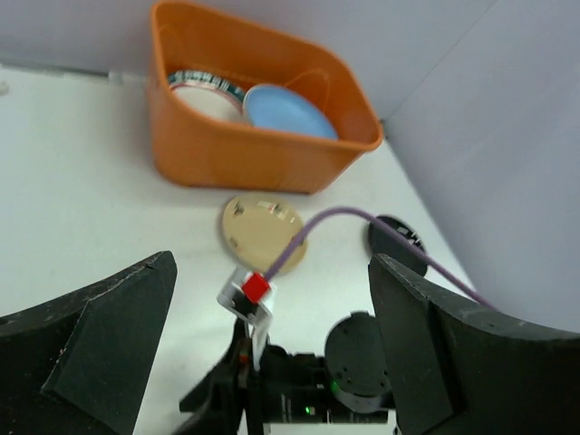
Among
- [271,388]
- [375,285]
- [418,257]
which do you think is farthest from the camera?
[418,257]

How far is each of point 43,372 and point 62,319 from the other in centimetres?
1.2

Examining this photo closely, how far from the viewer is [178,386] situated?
41.5 cm

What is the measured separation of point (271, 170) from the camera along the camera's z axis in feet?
1.898

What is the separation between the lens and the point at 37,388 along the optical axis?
0.069 metres

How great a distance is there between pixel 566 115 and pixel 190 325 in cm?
77.9

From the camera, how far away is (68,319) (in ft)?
0.260

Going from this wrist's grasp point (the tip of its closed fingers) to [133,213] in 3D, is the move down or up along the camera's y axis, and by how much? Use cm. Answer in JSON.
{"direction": "up", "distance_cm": 2.8}

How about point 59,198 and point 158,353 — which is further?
point 59,198

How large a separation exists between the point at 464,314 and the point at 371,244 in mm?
629

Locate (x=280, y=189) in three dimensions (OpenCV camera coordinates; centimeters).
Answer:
(-0.5, -5.7, 65.3)

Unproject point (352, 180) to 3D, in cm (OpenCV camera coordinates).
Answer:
(15.3, -8.9, 79.2)

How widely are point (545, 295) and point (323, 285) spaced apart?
0.485 meters

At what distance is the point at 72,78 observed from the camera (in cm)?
58.6

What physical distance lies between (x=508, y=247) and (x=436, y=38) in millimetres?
505

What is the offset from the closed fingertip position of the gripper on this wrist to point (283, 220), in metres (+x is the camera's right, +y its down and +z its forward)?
(0.005, -0.017, 0.479)

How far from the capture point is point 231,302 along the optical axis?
11.46 inches

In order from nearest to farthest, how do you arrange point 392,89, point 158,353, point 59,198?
point 158,353 < point 59,198 < point 392,89

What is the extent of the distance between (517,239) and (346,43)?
55.9 centimetres

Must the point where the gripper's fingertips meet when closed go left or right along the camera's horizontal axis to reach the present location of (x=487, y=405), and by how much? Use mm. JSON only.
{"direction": "right", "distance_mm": 43}

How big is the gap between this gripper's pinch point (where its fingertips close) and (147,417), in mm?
338

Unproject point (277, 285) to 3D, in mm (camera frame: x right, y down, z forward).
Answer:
(-8, 99, 553)

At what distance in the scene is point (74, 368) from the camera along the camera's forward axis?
81mm

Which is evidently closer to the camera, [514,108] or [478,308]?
[478,308]

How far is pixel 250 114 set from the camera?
61.2 centimetres

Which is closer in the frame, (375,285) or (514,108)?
(375,285)

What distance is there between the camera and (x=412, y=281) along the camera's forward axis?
10.7cm
